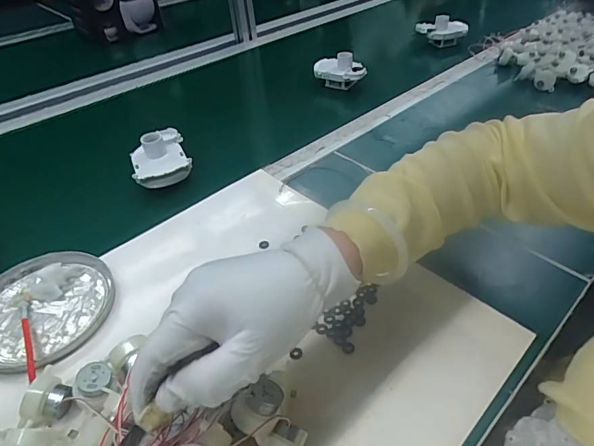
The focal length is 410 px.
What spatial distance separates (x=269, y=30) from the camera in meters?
0.962

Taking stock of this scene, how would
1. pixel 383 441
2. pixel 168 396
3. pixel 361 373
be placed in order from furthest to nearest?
pixel 361 373
pixel 383 441
pixel 168 396

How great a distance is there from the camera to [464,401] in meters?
0.312

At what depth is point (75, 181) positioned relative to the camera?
116.7 cm

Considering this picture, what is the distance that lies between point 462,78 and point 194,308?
692 millimetres

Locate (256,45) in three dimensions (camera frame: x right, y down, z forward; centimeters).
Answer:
(-8.8, -39.3, 91.8)

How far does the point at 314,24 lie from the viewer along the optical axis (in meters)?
0.988

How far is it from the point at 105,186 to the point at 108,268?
861 mm

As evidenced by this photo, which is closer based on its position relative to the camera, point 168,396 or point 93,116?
point 168,396

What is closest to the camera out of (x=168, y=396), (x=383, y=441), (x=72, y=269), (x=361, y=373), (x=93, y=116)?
(x=168, y=396)

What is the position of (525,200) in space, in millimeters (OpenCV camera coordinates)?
(181, -17, 314)

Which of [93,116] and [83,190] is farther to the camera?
[83,190]

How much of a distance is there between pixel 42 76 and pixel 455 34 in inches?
38.79

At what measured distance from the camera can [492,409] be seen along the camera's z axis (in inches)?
12.08

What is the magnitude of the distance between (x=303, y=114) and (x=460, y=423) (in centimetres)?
62.0

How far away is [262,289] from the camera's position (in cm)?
24.3

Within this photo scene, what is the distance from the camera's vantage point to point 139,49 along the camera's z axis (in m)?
0.995

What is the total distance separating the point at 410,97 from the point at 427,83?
61 millimetres

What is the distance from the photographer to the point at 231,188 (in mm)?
530

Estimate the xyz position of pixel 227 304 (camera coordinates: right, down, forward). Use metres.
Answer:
(-0.038, 0.046, 0.233)

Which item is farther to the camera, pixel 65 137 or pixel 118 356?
pixel 65 137

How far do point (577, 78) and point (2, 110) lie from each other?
0.979 metres

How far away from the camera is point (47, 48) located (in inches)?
39.87
